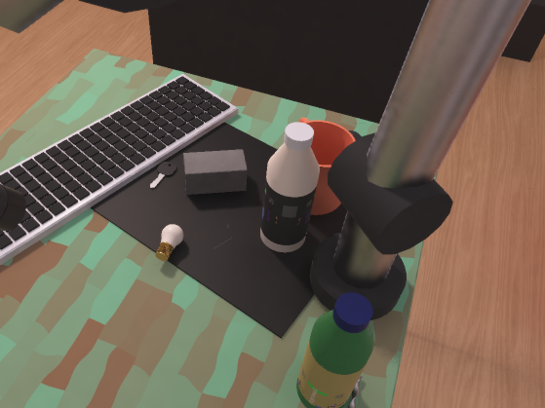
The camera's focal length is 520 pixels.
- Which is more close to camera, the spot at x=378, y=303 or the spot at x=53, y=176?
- The spot at x=378, y=303
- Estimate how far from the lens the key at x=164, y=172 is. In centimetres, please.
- Approx. 72.6 centimeters
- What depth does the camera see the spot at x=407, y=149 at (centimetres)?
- Approx. 44.2 centimeters
